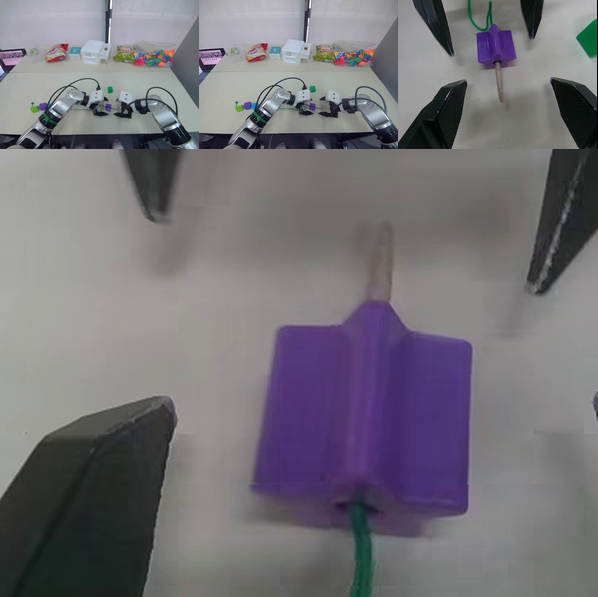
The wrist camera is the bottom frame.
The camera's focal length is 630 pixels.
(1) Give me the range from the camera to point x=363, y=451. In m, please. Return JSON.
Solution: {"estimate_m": 0.087}
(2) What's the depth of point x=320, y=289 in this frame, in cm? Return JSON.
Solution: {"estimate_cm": 12.7}
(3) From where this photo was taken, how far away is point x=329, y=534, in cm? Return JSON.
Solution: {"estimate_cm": 10.5}
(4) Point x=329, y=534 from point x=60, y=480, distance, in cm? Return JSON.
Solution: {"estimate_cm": 5.0}
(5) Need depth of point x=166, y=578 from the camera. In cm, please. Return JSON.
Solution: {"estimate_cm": 10.2}
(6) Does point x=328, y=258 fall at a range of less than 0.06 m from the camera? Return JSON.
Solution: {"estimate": false}
